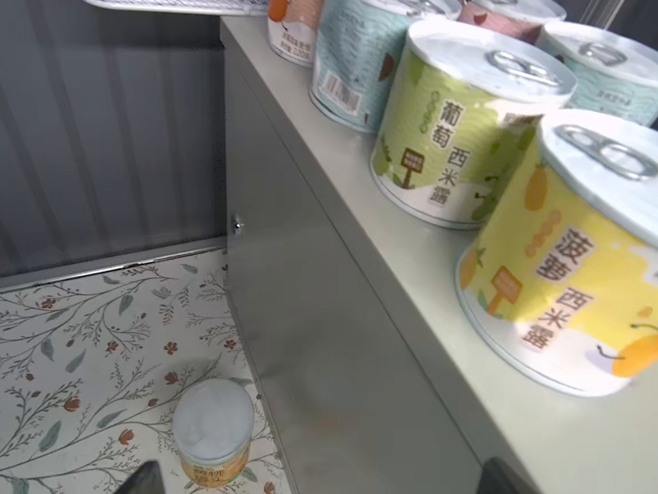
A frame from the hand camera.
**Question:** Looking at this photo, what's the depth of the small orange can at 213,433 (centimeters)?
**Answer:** The small orange can at 213,433 sits about 36.4 centimeters away.

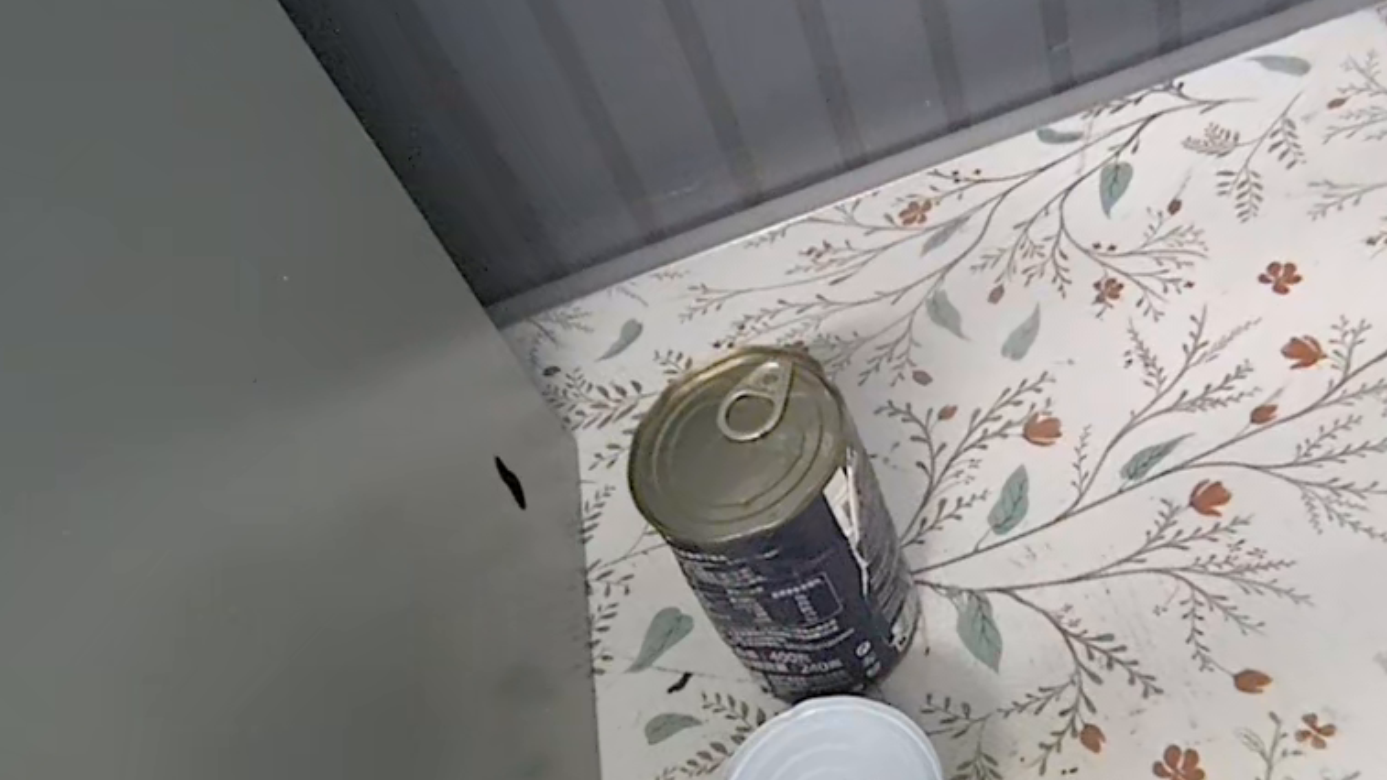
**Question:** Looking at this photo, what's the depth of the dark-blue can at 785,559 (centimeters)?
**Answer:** The dark-blue can at 785,559 sits about 39.0 centimeters away.

